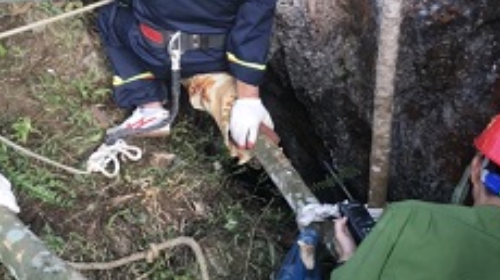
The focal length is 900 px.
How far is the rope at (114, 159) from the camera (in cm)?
432.8
